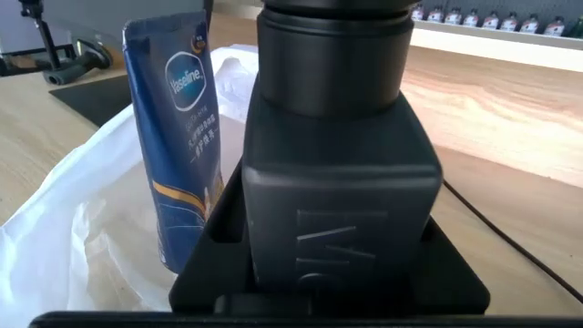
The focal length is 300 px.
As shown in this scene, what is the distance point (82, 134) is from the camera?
442 millimetres

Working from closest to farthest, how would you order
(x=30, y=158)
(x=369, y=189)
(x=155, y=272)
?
(x=369, y=189), (x=155, y=272), (x=30, y=158)

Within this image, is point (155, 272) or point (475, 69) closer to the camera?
point (155, 272)

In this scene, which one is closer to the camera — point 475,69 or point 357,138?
point 357,138

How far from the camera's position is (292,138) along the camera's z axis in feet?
0.198

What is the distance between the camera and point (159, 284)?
0.769 feet

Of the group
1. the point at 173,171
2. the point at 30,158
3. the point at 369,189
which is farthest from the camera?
the point at 30,158

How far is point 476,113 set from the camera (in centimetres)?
42.4

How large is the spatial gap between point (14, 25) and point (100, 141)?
3.285 feet

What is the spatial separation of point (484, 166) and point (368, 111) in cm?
44.2

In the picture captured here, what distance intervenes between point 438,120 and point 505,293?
0.880 ft

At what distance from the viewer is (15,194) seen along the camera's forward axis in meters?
0.323

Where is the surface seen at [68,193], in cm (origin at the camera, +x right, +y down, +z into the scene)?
(-14.9, 1.9, 19.6)

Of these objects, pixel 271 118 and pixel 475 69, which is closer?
pixel 271 118

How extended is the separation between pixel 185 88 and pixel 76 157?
10.2 cm

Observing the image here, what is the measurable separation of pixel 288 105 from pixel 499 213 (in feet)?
1.224

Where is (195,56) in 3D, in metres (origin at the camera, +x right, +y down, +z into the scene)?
(-0.051, -0.057, 0.156)

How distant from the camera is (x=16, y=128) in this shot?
44.5 cm

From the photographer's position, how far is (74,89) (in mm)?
571

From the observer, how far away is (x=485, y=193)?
0.371 metres

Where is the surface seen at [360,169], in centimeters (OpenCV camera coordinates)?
(1.3, 0.1, 5.5)

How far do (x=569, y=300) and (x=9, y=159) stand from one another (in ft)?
2.058

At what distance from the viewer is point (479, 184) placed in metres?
0.387
